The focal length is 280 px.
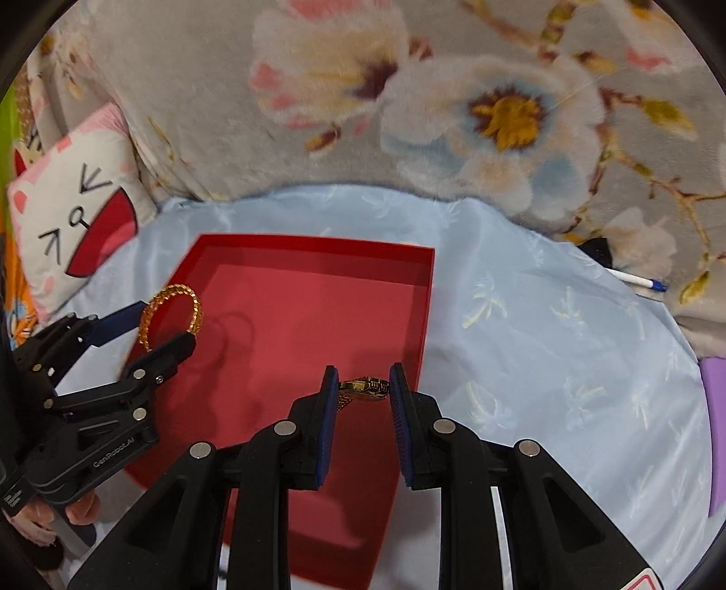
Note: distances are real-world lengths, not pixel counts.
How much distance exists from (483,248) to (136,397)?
28.8 centimetres

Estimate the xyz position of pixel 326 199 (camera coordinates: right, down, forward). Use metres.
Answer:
(-0.048, -0.135, 0.339)

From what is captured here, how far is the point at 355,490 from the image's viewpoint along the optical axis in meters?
0.164

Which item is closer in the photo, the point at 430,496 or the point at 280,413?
the point at 430,496

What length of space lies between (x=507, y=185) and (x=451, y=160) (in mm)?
64

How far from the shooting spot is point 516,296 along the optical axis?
225 mm

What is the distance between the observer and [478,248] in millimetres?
248

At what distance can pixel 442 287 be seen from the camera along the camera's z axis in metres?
0.239

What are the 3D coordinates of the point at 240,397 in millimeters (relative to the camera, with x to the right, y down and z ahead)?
(-103, 77, 209)

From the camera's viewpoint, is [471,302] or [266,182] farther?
[266,182]

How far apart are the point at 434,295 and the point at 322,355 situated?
107mm

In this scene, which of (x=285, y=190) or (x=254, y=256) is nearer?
(x=254, y=256)

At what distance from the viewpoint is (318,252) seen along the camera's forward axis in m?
0.245

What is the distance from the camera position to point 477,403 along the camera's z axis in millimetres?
193

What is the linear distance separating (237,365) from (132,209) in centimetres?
40.9

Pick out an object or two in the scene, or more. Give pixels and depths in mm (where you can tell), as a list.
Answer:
- gold watch [364,389]: 121 mm
- pen [640,281]
- light blue sheet [544,340]: 201 mm
- cat pillow [77,213]

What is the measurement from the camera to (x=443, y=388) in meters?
0.202

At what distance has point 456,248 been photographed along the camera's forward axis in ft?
0.841
